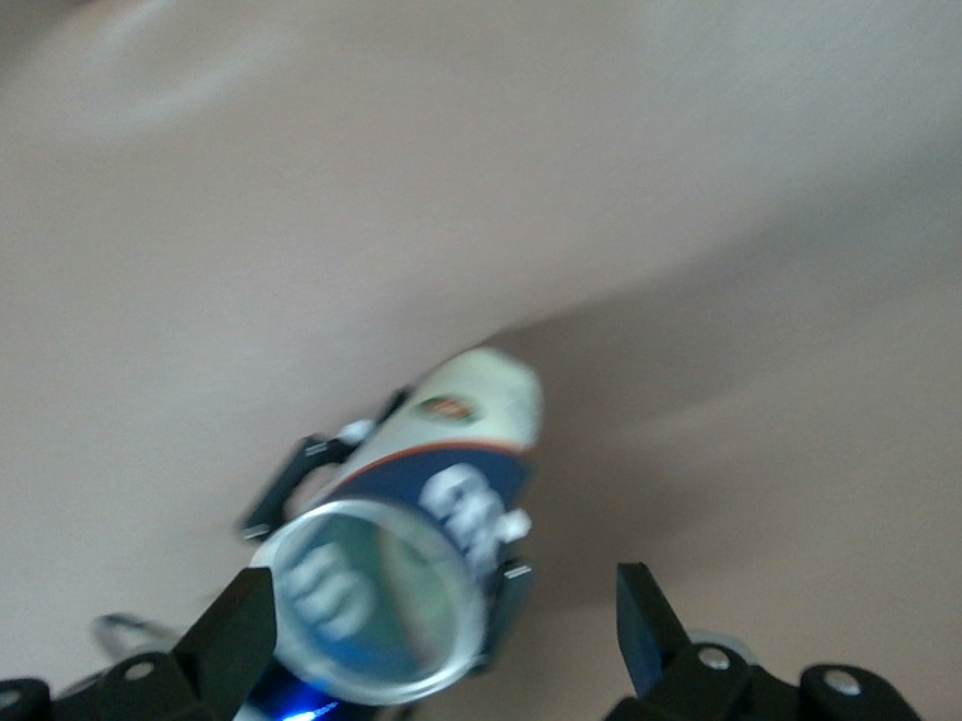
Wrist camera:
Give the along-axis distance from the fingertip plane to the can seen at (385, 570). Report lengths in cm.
Approximately 3.7cm.

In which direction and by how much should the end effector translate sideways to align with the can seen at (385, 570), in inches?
It comes to 0.9in left.

